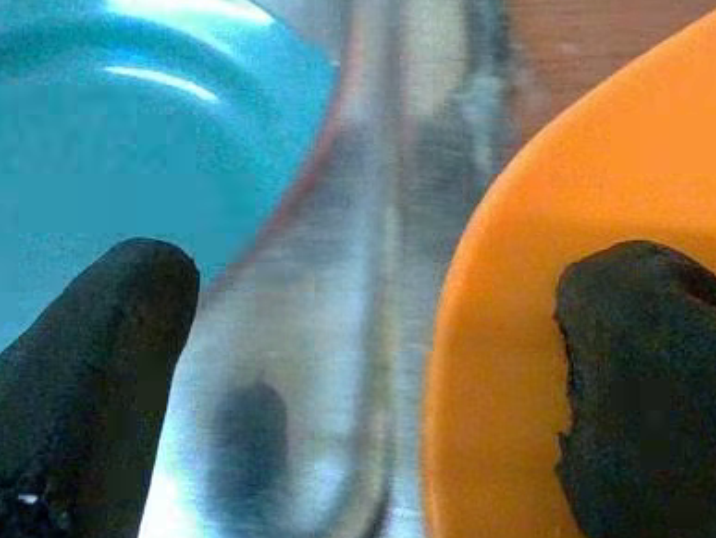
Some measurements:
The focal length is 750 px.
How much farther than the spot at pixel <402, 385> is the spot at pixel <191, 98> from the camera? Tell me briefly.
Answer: by 17 centimetres
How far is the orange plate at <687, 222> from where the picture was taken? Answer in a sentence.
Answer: I'd estimate 12 centimetres.
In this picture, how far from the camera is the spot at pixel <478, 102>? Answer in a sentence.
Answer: I'd say 14 centimetres.
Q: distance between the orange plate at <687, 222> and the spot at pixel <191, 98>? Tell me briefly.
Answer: roughly 21 centimetres
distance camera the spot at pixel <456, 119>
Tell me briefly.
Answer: About 14 centimetres from the camera.
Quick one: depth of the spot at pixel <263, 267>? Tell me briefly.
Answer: Maybe 13 centimetres.
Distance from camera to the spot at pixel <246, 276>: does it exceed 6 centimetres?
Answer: Yes.
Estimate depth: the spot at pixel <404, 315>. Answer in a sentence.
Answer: It's roughly 12 centimetres from the lens.
